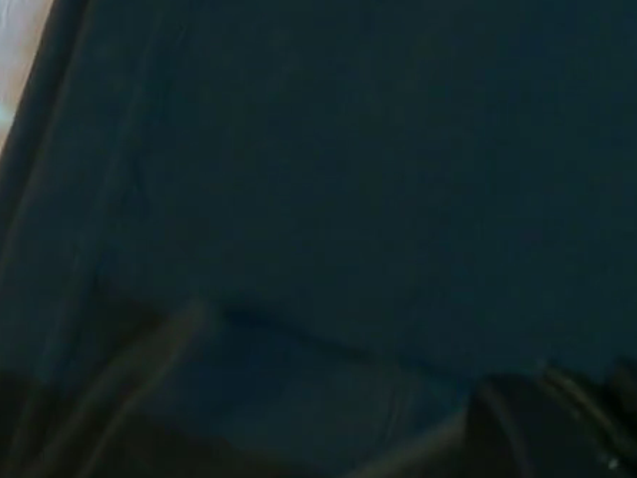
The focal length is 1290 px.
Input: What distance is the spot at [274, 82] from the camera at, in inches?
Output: Roughly 10.3 in from the viewpoint.
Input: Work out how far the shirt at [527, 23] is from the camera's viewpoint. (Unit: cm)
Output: 28.4 cm from the camera.
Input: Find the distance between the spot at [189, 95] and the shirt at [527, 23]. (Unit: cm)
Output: Roughly 7.6 cm.
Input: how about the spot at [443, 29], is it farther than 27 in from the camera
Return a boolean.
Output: false
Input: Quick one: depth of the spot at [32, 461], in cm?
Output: Around 24.7 cm.
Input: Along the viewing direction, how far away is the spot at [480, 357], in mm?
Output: The depth is 283 mm.
